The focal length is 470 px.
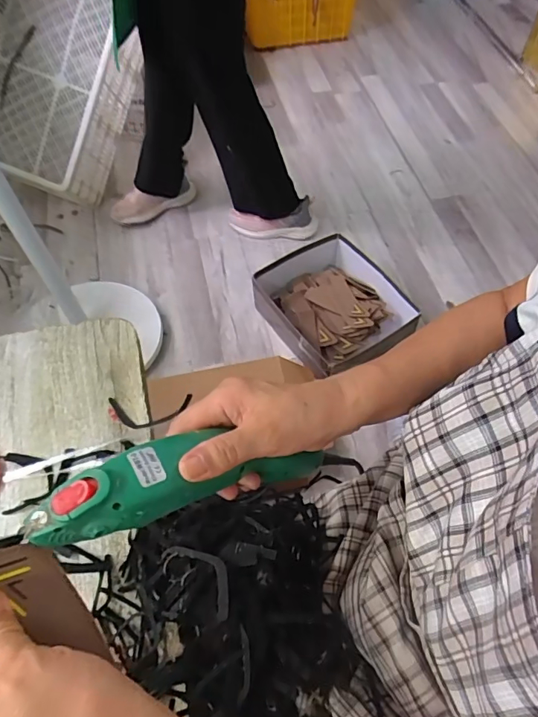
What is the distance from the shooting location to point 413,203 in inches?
58.91

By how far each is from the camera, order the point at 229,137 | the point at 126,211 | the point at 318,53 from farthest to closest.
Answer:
the point at 318,53
the point at 126,211
the point at 229,137

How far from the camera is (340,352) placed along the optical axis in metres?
1.150

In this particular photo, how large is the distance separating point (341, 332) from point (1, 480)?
81.8 cm

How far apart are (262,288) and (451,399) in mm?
967

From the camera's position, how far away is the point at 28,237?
0.976m

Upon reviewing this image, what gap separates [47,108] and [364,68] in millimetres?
1177

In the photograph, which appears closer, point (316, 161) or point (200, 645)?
point (200, 645)

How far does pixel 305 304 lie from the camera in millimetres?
1176

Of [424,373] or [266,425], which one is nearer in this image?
[266,425]

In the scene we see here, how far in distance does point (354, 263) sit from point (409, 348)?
927mm

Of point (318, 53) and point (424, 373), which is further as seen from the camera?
point (318, 53)

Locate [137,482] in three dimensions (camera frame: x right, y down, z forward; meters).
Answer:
(-0.074, 0.072, 0.273)

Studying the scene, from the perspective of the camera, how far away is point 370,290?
4.021 ft

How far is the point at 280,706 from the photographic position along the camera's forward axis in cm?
34.5

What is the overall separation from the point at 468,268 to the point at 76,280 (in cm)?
113.2

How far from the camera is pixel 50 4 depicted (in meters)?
1.618

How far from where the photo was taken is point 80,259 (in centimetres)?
145.9

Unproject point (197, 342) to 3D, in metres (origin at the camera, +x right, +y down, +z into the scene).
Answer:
(-0.178, -0.036, 1.253)

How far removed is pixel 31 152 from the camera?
1.643 m

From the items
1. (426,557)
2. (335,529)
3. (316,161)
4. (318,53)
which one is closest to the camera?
(426,557)

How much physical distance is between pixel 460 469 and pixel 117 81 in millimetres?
1578

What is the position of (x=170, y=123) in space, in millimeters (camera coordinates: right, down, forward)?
(-261, -634, 1392)
